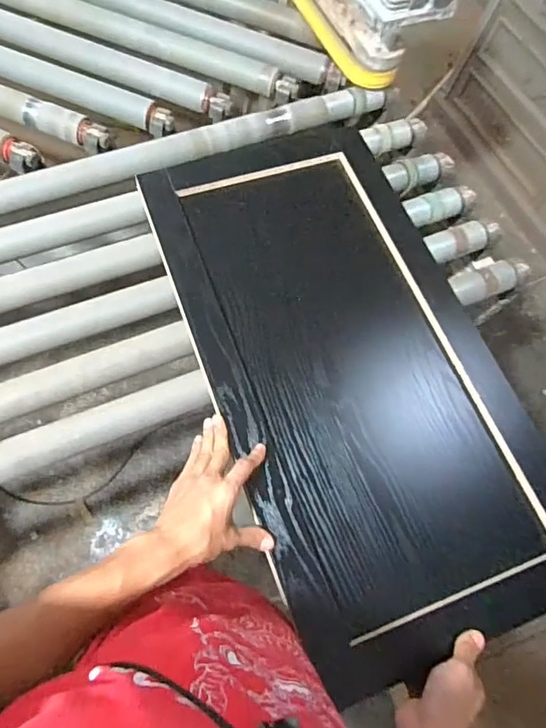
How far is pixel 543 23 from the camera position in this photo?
5.528 ft

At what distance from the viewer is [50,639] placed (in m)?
0.426

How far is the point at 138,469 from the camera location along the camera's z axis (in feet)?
5.026

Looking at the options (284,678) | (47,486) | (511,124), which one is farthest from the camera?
(511,124)

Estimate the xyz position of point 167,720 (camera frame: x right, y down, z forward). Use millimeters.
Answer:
(-55, 179, 255)

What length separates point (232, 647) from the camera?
1.385 feet

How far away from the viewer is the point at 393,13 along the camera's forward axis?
0.766 meters

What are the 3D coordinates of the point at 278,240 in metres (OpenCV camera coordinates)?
(0.005, -0.199, 0.778)

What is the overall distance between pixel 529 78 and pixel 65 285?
1879mm

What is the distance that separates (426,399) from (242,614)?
0.374 meters

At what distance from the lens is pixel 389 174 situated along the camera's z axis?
0.877 meters

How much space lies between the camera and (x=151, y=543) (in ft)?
1.659

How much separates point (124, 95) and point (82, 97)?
0.246ft

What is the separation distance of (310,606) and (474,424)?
0.328 meters

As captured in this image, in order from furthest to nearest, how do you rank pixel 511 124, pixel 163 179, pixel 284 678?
pixel 511 124 > pixel 163 179 > pixel 284 678

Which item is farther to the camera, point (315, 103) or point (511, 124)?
point (511, 124)

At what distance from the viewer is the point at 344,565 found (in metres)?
0.619

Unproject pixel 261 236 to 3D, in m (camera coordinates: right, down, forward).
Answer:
(-0.022, -0.204, 0.774)

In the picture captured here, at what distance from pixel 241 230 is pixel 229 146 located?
0.220m

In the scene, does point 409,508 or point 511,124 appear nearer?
point 409,508

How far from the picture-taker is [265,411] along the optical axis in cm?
66.7

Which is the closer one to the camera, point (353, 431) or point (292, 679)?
point (292, 679)

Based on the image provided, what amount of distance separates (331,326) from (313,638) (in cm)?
40.0
